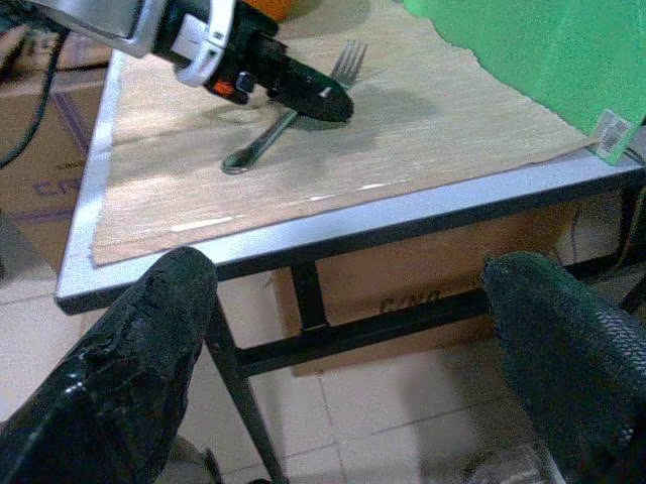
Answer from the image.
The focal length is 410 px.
Query: Which one is more in the foreground, the point at 424,214 or the point at 351,74? Use a full sentence.
Result: Between the point at 424,214 and the point at 351,74, the lens is nearest to the point at 424,214.
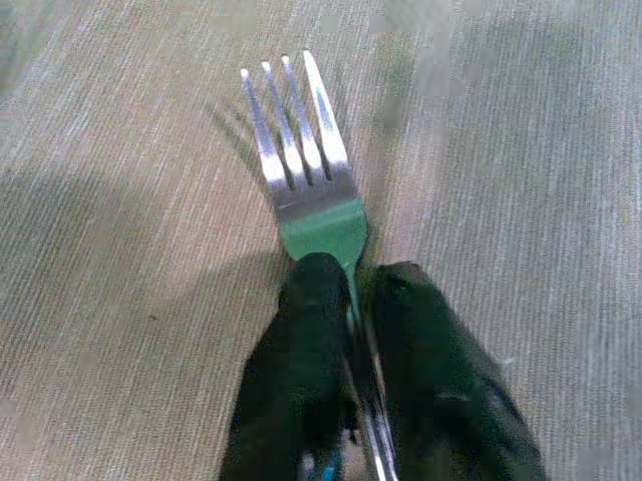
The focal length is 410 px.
Query: Which one is more in the foreground, the point at 297,270 or the point at 155,242? Use a full sentence.
Result: Between the point at 297,270 and the point at 155,242, the lens is nearest to the point at 297,270.
